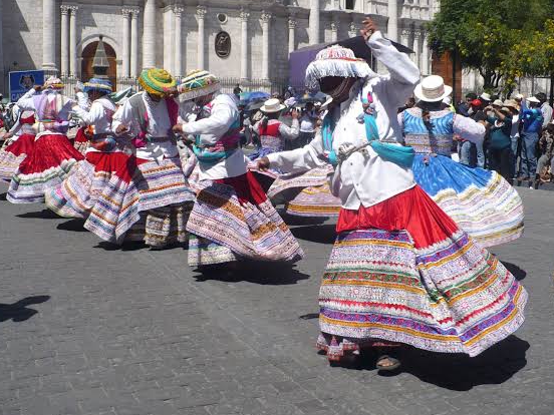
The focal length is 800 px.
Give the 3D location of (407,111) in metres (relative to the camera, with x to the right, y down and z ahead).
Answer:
(1.34, -0.98, 8.15)

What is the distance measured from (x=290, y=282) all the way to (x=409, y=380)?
8.94 feet

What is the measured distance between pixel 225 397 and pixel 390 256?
122 centimetres

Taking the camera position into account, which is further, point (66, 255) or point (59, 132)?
point (59, 132)

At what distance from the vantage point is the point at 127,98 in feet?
28.5

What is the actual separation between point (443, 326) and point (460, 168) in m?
3.69

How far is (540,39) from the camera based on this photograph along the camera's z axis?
103ft

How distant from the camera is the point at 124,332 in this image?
556 centimetres

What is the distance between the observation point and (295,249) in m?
7.42

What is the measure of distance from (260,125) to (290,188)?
2.91m

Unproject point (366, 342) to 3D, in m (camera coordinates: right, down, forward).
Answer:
(0.53, 0.79, 4.67)

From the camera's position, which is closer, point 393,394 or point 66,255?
point 393,394

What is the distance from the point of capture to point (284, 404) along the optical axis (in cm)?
422

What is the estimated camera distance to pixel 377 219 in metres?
4.68

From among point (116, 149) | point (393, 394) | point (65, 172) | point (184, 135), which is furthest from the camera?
point (65, 172)

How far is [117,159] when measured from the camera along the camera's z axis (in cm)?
949

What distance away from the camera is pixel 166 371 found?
15.5 feet

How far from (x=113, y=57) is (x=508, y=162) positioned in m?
25.4

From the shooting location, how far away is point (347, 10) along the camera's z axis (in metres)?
43.6

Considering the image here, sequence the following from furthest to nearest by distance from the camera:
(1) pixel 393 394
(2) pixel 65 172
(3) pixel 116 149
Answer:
1. (2) pixel 65 172
2. (3) pixel 116 149
3. (1) pixel 393 394

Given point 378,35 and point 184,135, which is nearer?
point 378,35

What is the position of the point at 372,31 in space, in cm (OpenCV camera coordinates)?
(55, -102, 460)

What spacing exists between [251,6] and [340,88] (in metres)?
36.1
